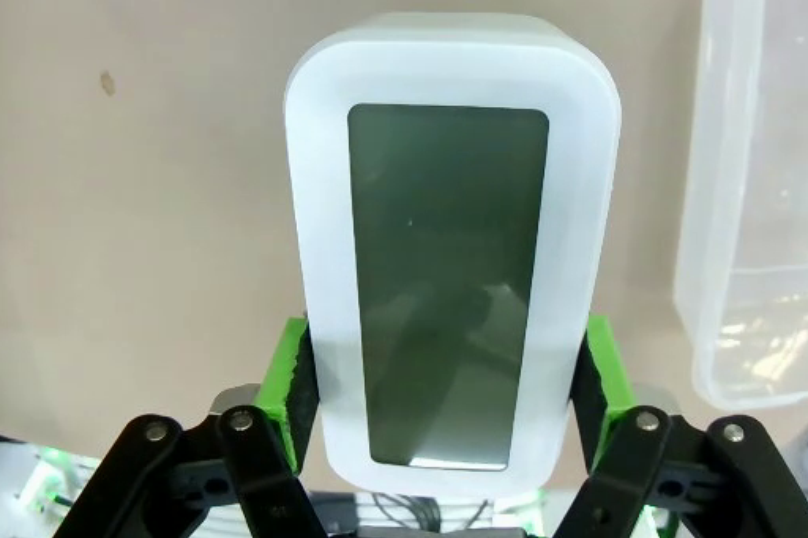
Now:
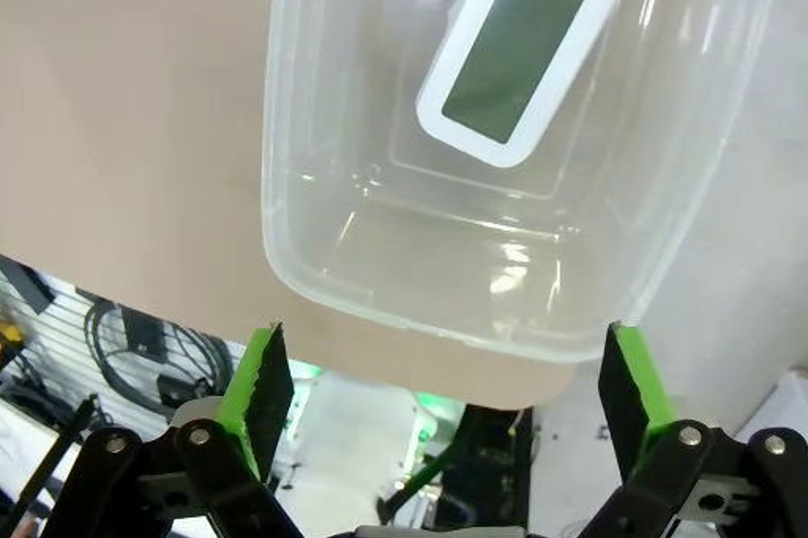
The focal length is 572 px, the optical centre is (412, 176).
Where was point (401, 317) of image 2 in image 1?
[799, 395]
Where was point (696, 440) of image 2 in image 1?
on the gripper
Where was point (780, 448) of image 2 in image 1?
on the gripper
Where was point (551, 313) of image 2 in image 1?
out of view
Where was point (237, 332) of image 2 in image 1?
hidden
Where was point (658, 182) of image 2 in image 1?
out of view
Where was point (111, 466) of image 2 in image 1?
on the gripper
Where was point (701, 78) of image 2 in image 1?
out of view
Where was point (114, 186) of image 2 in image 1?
hidden
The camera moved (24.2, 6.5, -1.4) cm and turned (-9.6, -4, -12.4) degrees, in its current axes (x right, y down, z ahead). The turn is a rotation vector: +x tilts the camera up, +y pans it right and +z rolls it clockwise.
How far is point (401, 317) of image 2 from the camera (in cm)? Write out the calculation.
Same point in image 1: (799, 395)
Lens distortion: too large to triangulate
Depth by eye ≈ 30.8 cm
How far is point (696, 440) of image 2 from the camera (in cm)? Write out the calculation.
Same point in image 1: it moves with the camera, so can't triangulate
Depth by eye ≈ 8.6 cm
